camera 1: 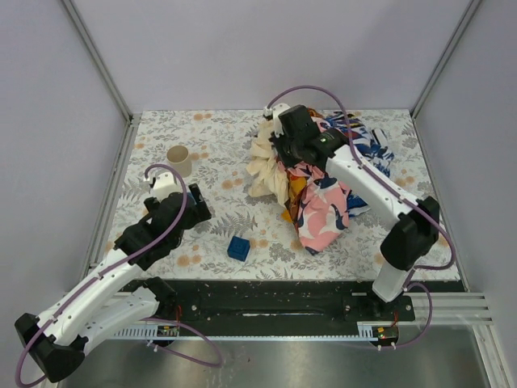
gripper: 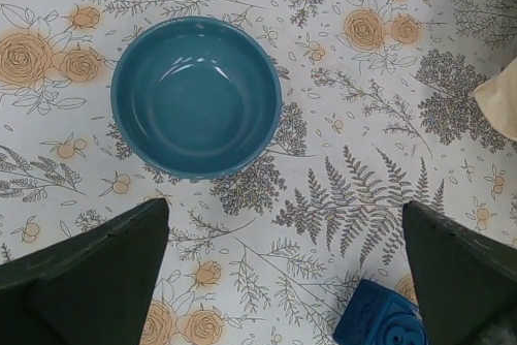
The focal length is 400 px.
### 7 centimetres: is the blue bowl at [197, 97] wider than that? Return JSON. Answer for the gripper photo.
{"value": true}

